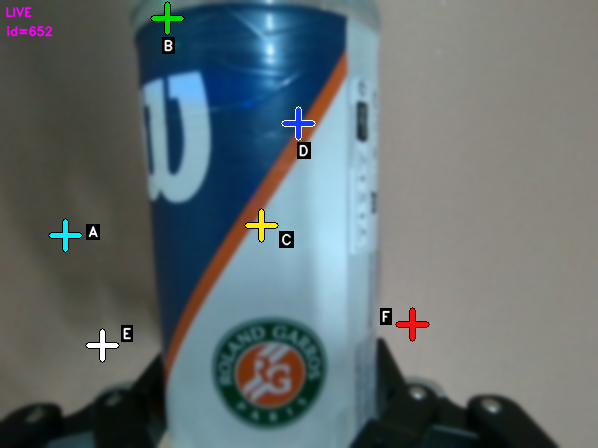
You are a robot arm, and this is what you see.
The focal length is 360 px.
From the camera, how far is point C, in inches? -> It's about 3.9 in away.
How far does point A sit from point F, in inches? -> About 6.6 in, straight-line.
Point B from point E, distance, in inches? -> I'd say 5.6 in.
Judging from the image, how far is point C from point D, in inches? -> Roughly 1.1 in.
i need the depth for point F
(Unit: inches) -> Roughly 7.2 in.
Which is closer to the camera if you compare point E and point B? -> The closer one is point B.
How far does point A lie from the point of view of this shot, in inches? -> Point A sits about 6.3 in away.
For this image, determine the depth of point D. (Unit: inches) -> About 3.8 in.
